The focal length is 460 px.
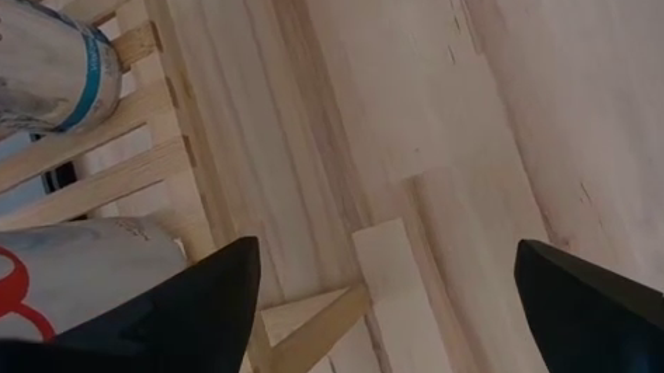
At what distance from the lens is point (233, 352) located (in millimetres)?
89

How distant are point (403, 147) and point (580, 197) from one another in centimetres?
12.4

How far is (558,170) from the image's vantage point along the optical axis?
0.29 metres

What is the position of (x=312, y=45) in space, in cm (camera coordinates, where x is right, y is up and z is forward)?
(-1.5, 11.0, 35.6)

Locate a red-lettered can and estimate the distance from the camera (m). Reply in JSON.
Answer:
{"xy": [32, 292], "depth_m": 0.126}

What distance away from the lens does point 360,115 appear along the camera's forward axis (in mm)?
343

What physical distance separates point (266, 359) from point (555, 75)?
0.25 m

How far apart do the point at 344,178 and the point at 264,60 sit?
117mm

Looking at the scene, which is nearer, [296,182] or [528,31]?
[528,31]

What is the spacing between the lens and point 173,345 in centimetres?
6.5

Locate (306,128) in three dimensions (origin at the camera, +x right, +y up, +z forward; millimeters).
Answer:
(-19, 46, 359)

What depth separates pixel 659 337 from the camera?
2.45 inches

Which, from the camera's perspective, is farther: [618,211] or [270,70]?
[270,70]

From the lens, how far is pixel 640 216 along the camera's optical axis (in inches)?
10.96

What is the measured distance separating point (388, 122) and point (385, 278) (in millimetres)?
116

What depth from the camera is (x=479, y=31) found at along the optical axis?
31.0 centimetres

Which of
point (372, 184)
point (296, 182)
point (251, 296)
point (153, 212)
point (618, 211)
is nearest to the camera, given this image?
point (251, 296)

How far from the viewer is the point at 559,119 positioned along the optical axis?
0.965 ft
